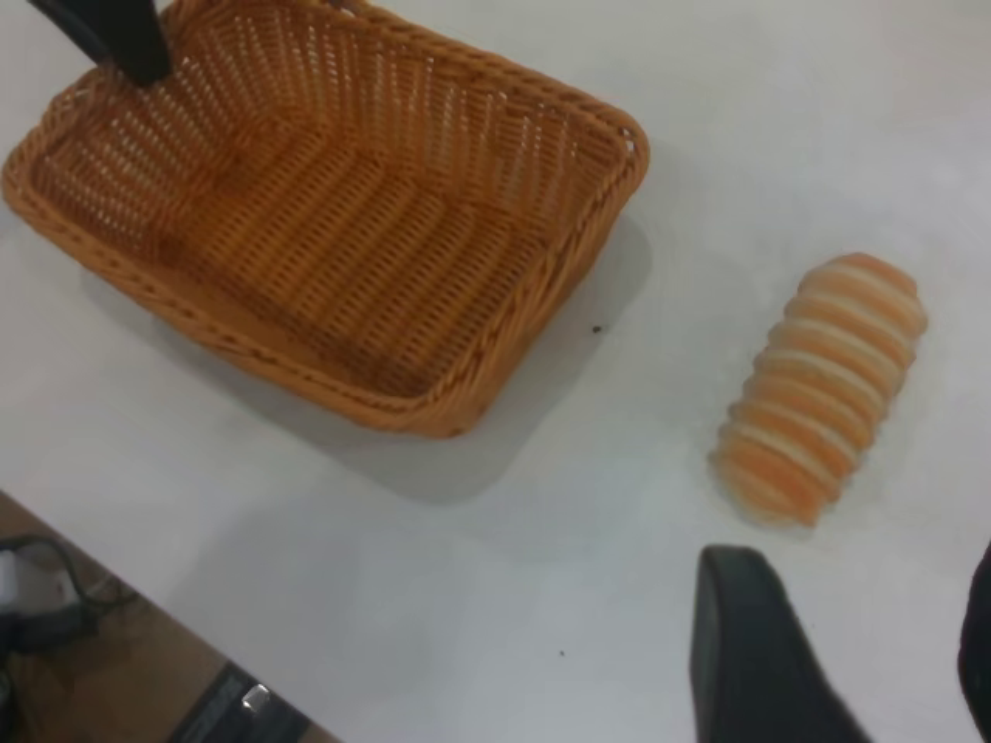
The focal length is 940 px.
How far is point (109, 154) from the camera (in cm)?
52.7
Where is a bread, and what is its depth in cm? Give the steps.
Position in the image: (819, 387)
Edge pixels: (757, 356), (881, 422)
Size in the image = √((881 - 757)² + (422 - 356)²) = 140 px
Physical size ≈ 6.3 cm
Depth = focal length × physical size / size in the image = 940 × 6.3 / 140 = 42.3 cm
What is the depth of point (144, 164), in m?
0.545
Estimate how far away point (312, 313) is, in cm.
52.8
